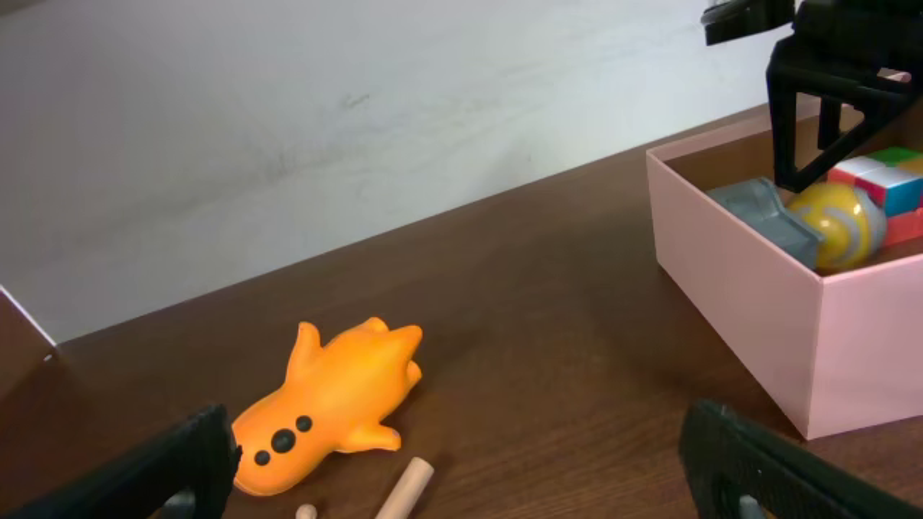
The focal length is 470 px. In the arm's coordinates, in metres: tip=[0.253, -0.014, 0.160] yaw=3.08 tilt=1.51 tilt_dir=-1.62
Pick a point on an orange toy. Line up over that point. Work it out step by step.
Orange toy: pixel (351, 379)
Spot straight below the gripper: below the image
Offset right in the image ≈ -0.111 m
Offset up in the image ≈ 0.164 m
Image right, in the arm's axes = (cos(yaw), sin(yaw)) = (cos(3.08), sin(3.08)) = (-0.998, 0.062)
Image up, in the arm's axes = (-sin(yaw), cos(yaw)) = (-0.062, -0.998)
Move = offset right × image right + offset up × image up = -0.111 × (-0.998, 0.062) + 0.164 × (-0.062, -0.998) = (0.101, -0.171) m
Target = tip + move = (0.253, -0.014) + (0.101, -0.171) = (0.354, -0.185) m
Length of the move = √(0.101² + (-0.171)²) = 0.199 m
Already lined up (within 0.02 m)? 0.199 ≥ 0.02, so no
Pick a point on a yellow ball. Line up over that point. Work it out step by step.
Yellow ball: pixel (834, 206)
Spot straight below the gripper: below the image
Offset right in the image ≈ 0.220 m
Offset up in the image ≈ 0.214 m
Image right, in the arm's axes = (cos(yaw), sin(yaw)) = (cos(3.08), sin(3.08)) = (-0.998, 0.062)
Image up, in the arm's axes = (-sin(yaw), cos(yaw)) = (-0.062, -0.998)
Move = offset right × image right + offset up × image up = 0.220 × (-0.998, 0.062) + 0.214 × (-0.062, -0.998) = (-0.233, -0.200) m
Target = tip + move = (0.253, -0.014) + (-0.233, -0.200) = (0.020, -0.214) m
Length of the move = √((-0.233)² + (-0.200)²) = 0.307 m
Already lined up (within 0.02 m)? 0.307 ≥ 0.02, so no
